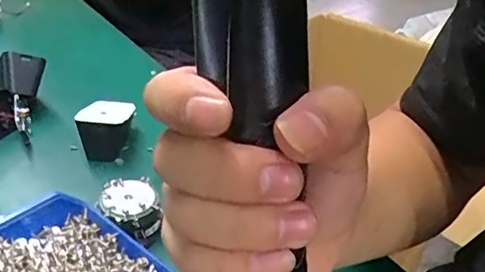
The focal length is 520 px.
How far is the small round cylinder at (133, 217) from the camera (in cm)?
39.7
